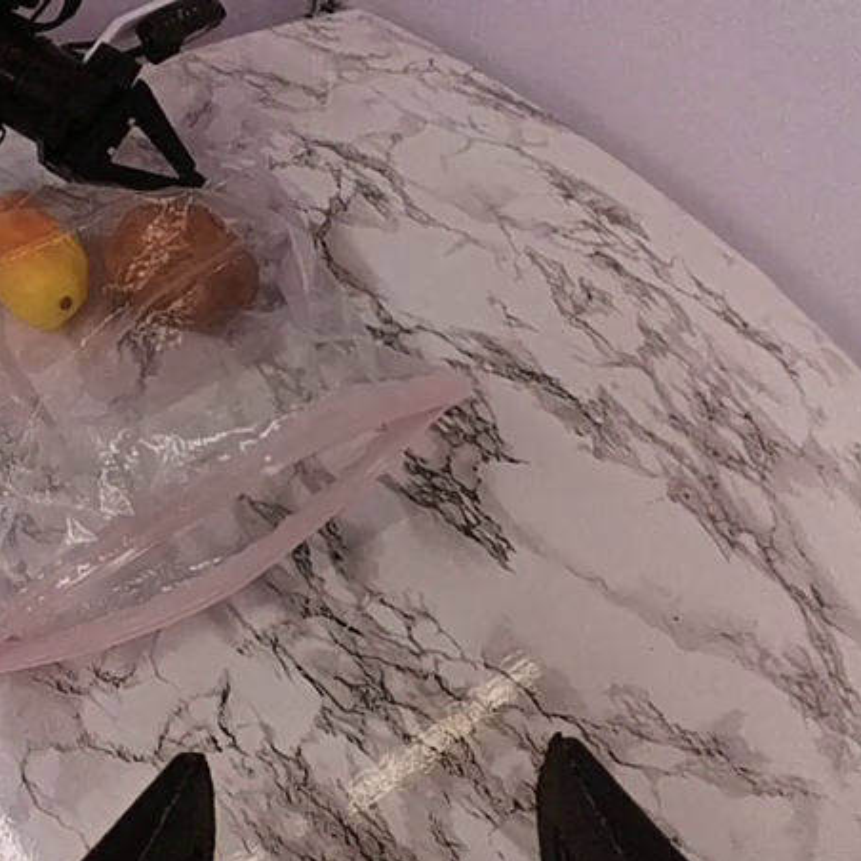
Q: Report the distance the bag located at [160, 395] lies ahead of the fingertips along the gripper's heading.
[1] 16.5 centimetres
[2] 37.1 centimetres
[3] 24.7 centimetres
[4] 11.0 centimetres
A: 3
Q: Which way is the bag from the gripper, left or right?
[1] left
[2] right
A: 1
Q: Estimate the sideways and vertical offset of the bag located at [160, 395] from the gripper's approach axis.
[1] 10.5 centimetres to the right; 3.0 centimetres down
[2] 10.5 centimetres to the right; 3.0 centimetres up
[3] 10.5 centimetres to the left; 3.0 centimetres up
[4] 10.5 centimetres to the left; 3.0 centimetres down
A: 4
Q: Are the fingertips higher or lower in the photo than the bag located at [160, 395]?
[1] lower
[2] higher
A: 1
